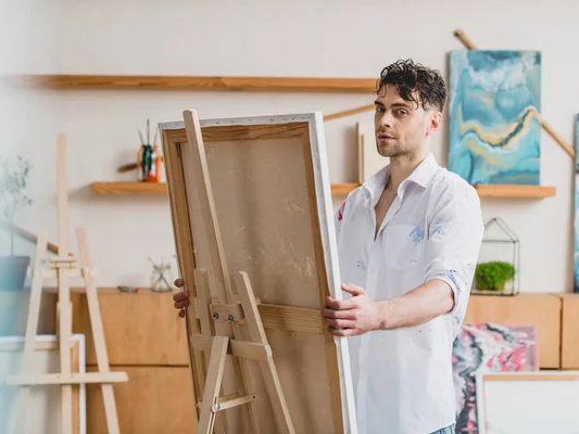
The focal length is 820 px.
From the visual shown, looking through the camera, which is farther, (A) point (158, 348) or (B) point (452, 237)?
(A) point (158, 348)

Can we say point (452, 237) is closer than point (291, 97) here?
Yes

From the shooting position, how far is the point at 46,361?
354 cm

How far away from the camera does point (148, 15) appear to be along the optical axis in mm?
3901

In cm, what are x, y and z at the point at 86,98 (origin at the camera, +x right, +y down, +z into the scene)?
(-98, -57, 392)

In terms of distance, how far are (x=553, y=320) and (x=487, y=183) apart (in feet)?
2.31

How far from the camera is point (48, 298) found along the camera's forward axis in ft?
12.1

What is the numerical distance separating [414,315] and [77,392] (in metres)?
2.21

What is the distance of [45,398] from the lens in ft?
11.6

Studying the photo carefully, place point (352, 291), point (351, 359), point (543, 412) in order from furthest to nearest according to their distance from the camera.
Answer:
point (543, 412) > point (351, 359) > point (352, 291)

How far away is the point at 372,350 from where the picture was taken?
81.5 inches

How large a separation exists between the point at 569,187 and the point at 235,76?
169 cm

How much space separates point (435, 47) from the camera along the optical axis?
12.9ft

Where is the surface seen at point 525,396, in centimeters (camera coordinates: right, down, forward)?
(103, 78, 358)

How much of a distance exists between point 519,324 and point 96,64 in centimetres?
231

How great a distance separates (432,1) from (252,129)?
2.43m

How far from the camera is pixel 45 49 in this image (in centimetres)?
377

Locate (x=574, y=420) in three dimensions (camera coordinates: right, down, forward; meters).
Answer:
(1.24, 0.89, 3.57)

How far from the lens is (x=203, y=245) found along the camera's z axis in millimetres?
2036

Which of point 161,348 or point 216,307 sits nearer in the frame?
point 216,307

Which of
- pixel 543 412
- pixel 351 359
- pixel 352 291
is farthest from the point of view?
pixel 543 412

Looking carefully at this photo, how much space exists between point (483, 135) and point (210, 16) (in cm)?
142

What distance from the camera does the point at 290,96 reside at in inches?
154
